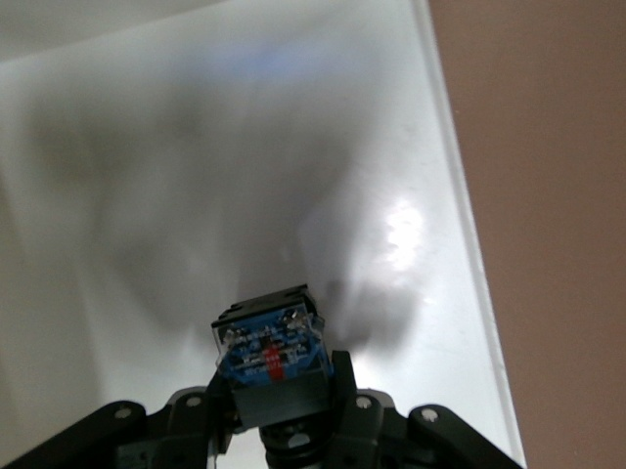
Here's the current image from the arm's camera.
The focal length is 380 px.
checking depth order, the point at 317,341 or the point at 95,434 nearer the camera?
the point at 95,434
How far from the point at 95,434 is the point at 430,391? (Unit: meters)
0.132 m
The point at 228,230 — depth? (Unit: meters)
0.166 m
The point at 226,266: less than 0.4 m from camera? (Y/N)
Y
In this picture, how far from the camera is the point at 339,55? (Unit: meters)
0.158 m
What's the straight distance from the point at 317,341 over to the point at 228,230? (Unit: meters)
0.065 m
